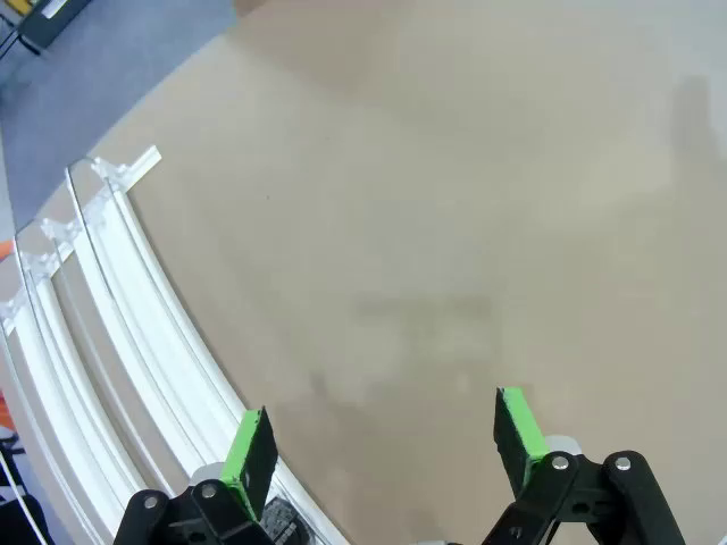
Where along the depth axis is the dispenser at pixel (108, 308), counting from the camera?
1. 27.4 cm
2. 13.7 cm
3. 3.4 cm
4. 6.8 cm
1. 27.4 cm
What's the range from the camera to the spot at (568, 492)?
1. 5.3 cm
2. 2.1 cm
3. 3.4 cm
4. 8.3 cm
4. 8.3 cm
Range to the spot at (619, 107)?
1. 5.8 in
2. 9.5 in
2. 9.5 in
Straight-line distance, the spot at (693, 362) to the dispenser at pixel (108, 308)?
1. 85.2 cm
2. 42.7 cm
2. 42.7 cm
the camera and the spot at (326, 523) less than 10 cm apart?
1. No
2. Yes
1. No
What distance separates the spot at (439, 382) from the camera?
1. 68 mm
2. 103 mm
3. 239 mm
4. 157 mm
3. 239 mm
